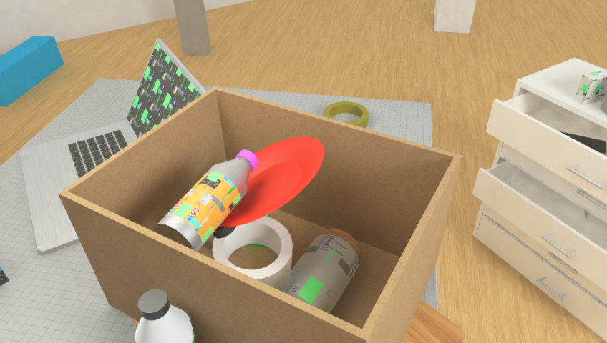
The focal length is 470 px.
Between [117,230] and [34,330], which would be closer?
[117,230]

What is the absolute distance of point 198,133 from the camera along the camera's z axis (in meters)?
0.75

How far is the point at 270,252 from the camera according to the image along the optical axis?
0.76 meters

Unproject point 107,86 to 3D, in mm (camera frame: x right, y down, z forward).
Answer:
(-519, -224, 1238)

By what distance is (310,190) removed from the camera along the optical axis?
2.532ft

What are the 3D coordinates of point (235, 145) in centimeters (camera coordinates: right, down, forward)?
(-11.6, -4.5, 80.4)

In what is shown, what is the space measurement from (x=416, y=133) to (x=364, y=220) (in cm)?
36.6

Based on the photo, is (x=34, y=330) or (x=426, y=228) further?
(x=34, y=330)

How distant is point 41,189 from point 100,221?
441mm

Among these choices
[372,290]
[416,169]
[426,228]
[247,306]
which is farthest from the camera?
[372,290]

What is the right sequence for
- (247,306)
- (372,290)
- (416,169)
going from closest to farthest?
(247,306), (416,169), (372,290)

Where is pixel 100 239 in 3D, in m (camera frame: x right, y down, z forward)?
(-0.247, 0.082, 0.570)

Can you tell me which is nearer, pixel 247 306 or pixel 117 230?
pixel 247 306

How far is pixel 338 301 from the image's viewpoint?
687 millimetres

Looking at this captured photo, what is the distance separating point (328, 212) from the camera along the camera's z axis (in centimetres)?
77.9

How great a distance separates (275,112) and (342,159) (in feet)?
0.41

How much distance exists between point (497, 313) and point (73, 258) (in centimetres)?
142.4

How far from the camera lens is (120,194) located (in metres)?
0.64

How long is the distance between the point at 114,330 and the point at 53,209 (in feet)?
1.00

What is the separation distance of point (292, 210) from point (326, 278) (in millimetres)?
213

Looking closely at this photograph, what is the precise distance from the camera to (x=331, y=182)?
0.74 metres

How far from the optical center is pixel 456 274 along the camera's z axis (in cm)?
179.0

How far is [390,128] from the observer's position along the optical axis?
105.5 cm
